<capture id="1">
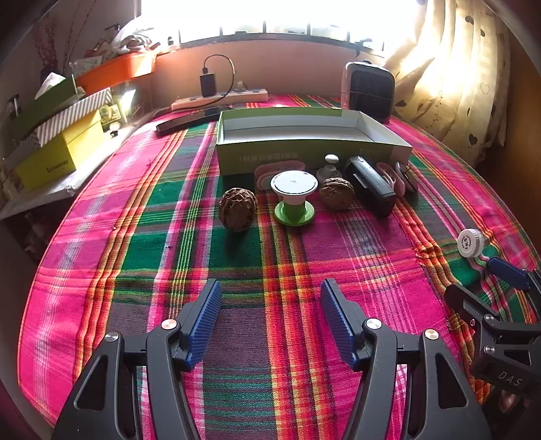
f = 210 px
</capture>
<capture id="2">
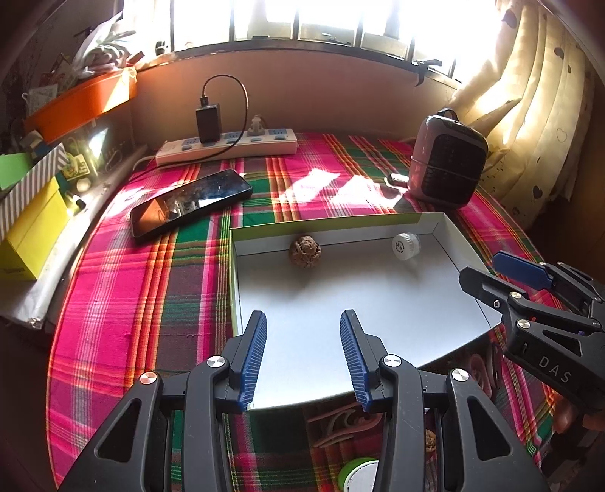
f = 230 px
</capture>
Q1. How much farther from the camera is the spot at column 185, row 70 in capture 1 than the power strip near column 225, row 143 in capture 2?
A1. 13.7 centimetres

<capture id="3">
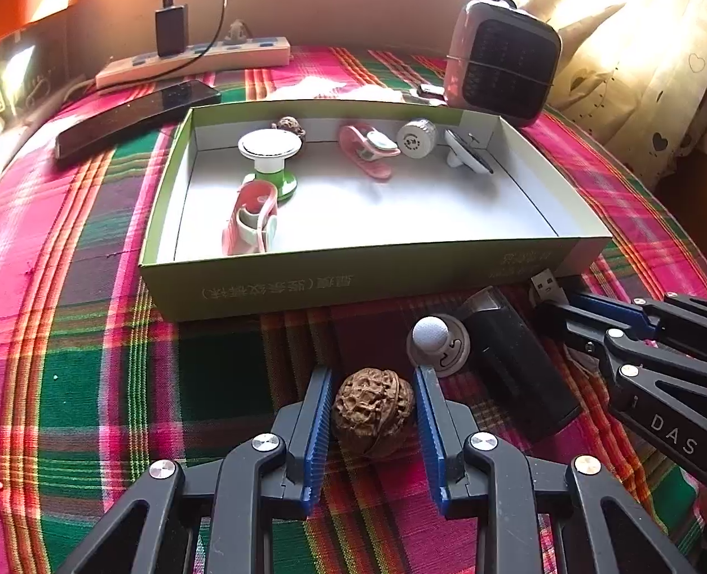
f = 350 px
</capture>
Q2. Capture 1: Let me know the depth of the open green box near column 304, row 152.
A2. 19.9 centimetres

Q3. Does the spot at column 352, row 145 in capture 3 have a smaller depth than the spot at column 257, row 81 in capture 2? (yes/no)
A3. Yes

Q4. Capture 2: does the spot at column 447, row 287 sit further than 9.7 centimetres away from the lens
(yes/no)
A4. Yes

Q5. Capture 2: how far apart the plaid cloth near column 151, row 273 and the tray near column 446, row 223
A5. 32.7 centimetres

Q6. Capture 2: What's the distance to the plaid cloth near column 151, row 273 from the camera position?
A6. 19.8 centimetres

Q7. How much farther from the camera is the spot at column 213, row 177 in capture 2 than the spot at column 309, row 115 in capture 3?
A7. 7.9 centimetres

